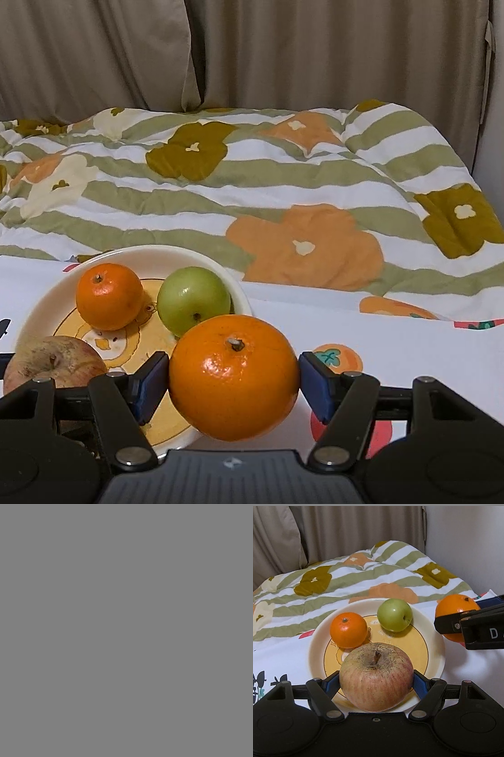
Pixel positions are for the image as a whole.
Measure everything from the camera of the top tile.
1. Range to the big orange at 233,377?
Approximately 11.5 cm
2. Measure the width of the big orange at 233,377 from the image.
Approximately 5.0 cm
